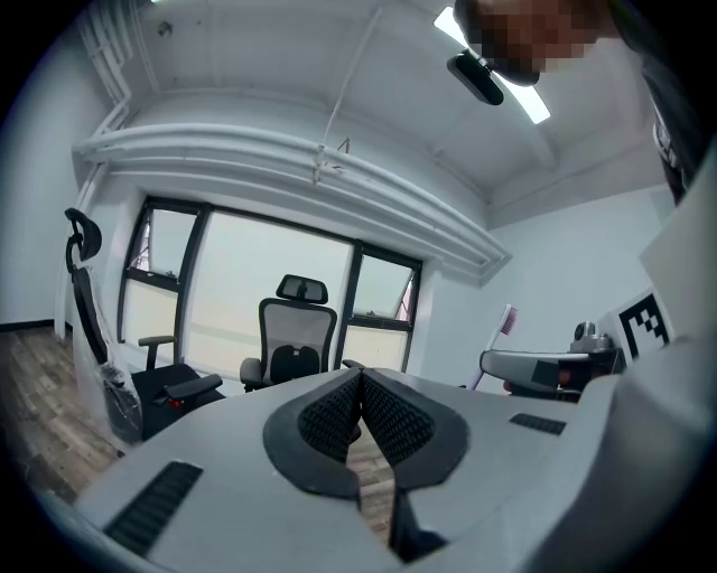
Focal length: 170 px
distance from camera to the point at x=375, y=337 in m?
Around 1.94 m
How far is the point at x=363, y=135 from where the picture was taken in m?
Around 1.53 m
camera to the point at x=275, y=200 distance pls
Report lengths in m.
Around 1.33 m
